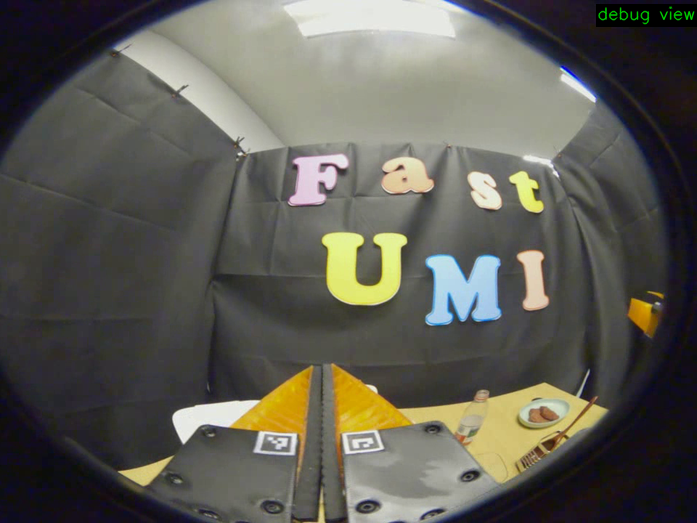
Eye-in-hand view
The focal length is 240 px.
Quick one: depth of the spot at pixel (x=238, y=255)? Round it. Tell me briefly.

It's about 101cm away.

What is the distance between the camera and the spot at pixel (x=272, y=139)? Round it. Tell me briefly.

Its depth is about 286cm.

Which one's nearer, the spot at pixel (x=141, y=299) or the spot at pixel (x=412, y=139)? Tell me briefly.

The closer one is the spot at pixel (x=141, y=299).

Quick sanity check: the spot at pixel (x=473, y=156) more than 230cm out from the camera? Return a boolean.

false

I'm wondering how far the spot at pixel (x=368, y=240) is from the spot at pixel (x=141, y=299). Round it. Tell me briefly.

It comes to 95cm.

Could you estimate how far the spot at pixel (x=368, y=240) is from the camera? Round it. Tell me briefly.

That's 96cm.

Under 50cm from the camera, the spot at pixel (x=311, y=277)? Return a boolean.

false

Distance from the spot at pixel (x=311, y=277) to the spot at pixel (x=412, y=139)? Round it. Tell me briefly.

Estimated: 288cm.

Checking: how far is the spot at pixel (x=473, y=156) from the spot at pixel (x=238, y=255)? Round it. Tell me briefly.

It's about 143cm.

